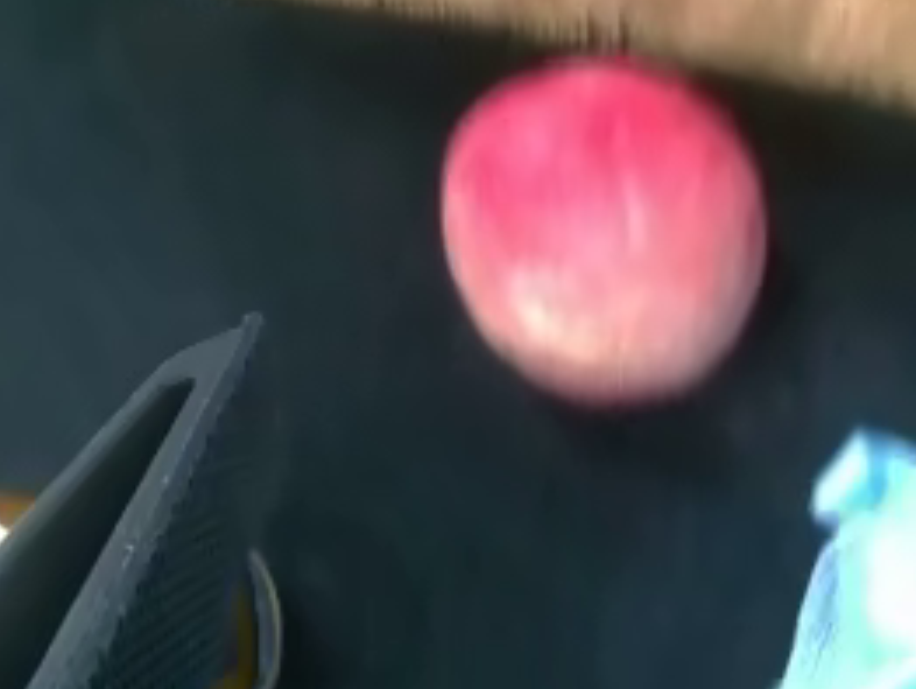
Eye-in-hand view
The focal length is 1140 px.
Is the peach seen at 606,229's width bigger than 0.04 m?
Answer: yep
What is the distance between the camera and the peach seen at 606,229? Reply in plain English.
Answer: From where the picture was taken, the peach seen at 606,229 is about 0.213 m away.
